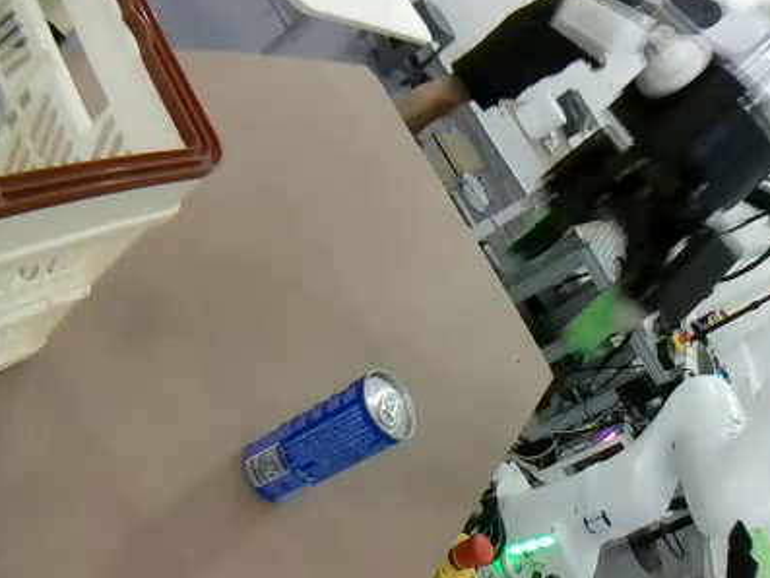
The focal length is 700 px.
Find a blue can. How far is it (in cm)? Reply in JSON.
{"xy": [328, 435], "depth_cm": 47.1}
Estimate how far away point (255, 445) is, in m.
0.51
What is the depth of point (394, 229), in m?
0.88
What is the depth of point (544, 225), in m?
0.44
